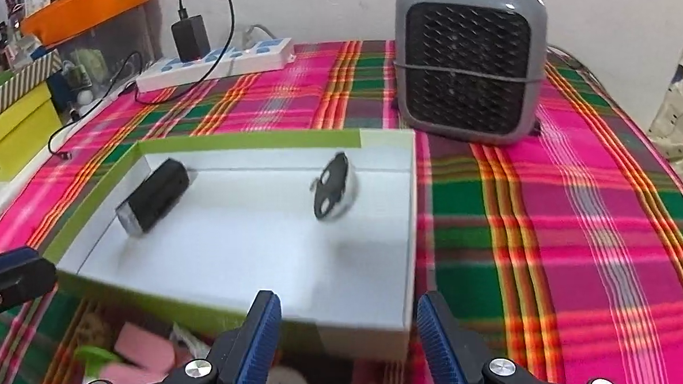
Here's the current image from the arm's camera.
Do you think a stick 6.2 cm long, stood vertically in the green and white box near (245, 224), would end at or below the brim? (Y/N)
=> N
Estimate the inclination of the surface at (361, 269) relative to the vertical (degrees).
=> 89 degrees
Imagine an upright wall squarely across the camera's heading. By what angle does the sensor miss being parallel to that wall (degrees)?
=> 40 degrees
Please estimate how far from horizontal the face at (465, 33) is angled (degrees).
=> 89 degrees
